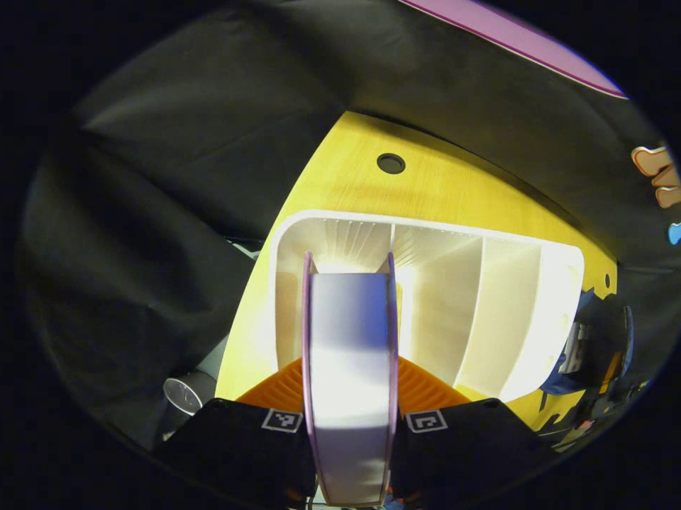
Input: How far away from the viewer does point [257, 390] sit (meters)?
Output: Estimated at 0.087 m.
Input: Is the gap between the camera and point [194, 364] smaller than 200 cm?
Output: yes
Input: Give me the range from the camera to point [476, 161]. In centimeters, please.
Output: Point [476, 161] sits about 41.3 cm away.
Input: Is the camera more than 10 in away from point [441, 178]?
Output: yes
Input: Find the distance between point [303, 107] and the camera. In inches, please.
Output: 14.1 in, roughly.
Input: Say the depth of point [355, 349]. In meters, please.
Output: 0.091 m, roughly.
